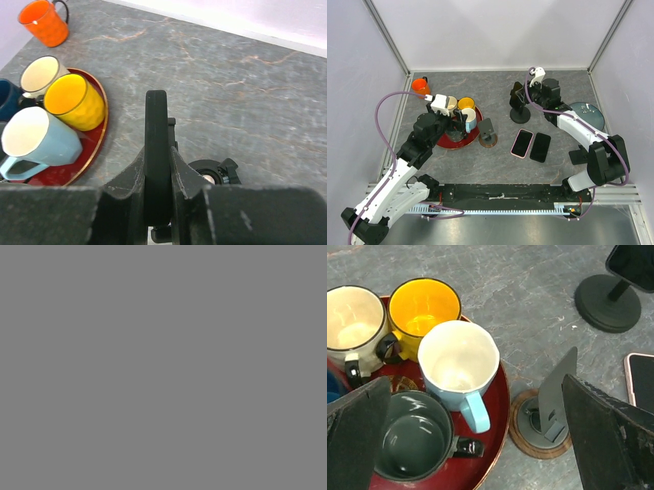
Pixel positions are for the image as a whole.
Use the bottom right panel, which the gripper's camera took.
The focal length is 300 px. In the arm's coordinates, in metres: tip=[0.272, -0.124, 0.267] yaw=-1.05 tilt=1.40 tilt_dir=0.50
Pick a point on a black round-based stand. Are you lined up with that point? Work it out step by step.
Black round-based stand: pixel (607, 302)
Where the gripper would land if lowered vertically: (459, 449)
Error right in the picture ≈ 0.238 m
Error up in the picture ≈ 0.245 m
Picture right, in the arm's axes = (cos(yaw), sin(yaw)) = (cos(-1.05), sin(-1.05)) = (0.498, -0.867)
Picture up, in the arm's axes = (-sin(yaw), cos(yaw)) = (0.867, 0.498)
Move = error right · picture right + error up · picture up = 0.238 · (0.498, -0.867) + 0.245 · (0.867, 0.498) = (0.331, -0.084) m
New position = tip + move = (0.272, -0.124) + (0.331, -0.084) = (0.603, -0.208) m
Length of the move = √(0.331² + (-0.084)²) = 0.341 m
Lined up (within 0.02 m)? 0.341 ≥ 0.02, so no
